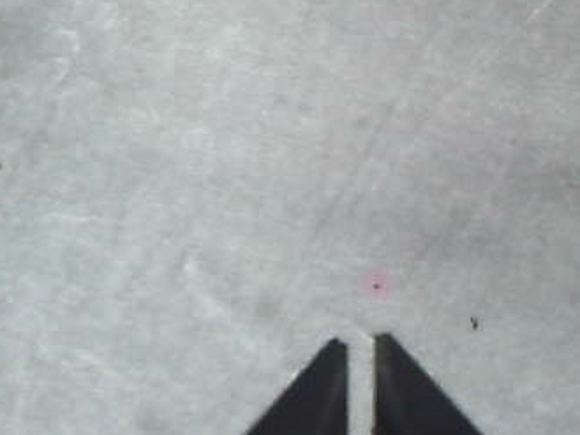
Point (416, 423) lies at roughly 9.5 cm from the camera.
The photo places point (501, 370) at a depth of 27.5 cm.
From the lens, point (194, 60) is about 32.1 cm away.
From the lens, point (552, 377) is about 27.2 cm away.
